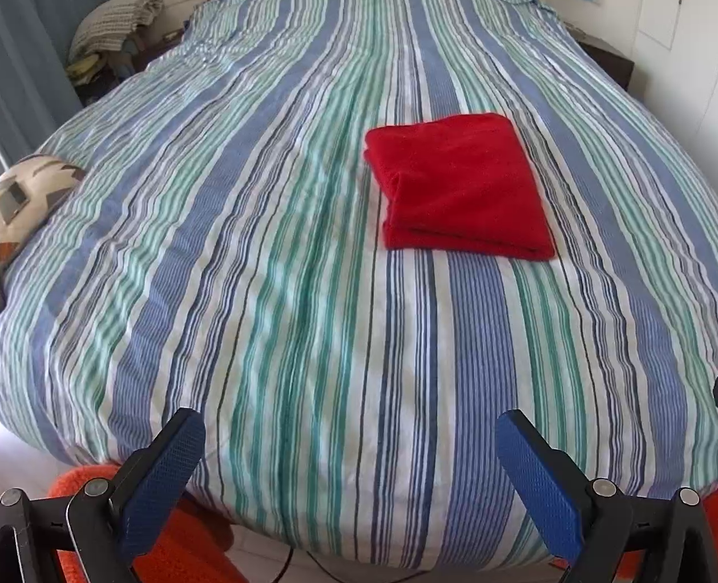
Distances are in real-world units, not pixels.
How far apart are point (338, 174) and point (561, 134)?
0.385 m

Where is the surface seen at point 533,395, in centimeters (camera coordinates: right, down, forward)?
(14.5, 8.4, 25.6)

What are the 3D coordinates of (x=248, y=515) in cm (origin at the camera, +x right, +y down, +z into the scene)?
(-9.7, 19.8, 25.5)

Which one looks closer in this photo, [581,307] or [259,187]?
[581,307]

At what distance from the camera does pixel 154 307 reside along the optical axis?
1.086ft

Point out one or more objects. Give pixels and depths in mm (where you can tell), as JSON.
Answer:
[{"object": "patterned cushion", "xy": [11, 211]}, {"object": "striped bed cover", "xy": [296, 286], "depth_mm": 334}, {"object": "curtain", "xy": [11, 35]}, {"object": "orange rug", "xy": [192, 571]}, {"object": "red garment", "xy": [459, 187], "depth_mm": 357}]

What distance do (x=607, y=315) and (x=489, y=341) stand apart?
0.139 m

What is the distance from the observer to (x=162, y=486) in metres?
0.072

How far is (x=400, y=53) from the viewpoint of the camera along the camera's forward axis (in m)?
0.765

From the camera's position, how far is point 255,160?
1.527ft

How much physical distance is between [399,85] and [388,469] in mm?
639

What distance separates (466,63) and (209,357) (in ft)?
2.748

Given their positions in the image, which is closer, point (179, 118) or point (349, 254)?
point (349, 254)

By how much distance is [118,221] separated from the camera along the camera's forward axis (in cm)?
43.0

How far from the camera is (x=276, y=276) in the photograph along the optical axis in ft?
1.128

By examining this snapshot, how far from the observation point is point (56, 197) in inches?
18.83

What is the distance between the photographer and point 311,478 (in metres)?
0.250

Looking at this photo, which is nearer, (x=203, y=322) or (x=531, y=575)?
(x=203, y=322)
